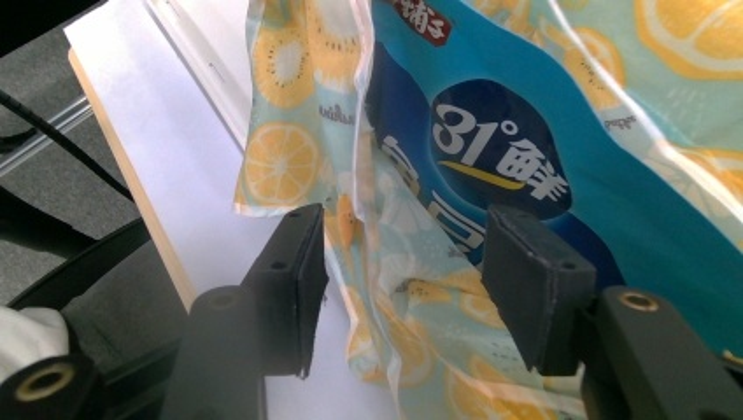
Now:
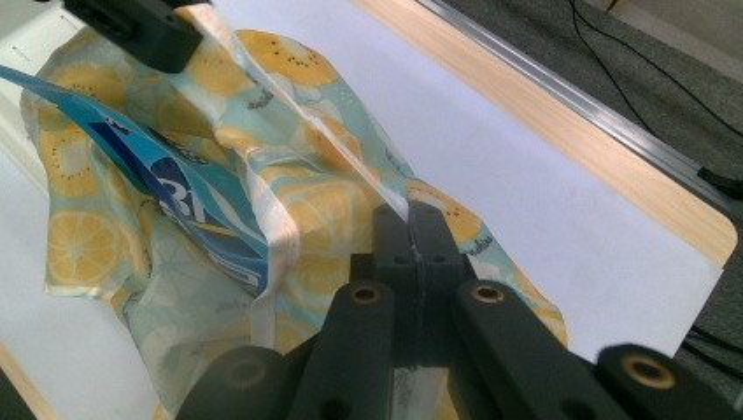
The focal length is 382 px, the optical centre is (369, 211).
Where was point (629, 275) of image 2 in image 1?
out of view
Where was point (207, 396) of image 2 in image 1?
on the gripper
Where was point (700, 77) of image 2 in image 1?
out of view
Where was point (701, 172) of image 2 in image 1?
out of view
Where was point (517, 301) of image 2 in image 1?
on the gripper
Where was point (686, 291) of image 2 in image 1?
out of view
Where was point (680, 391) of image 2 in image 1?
on the gripper
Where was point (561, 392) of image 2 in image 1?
on the gripper
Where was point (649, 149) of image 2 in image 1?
out of view
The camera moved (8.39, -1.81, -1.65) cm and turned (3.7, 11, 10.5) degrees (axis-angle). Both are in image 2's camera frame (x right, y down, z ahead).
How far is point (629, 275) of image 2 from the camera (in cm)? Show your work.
Same point in image 1: out of view, so can't triangulate
Estimated depth ≈ 35.9 cm
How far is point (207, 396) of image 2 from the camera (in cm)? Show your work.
Same point in image 1: it moves with the camera, so can't triangulate
Estimated depth ≈ 5.2 cm
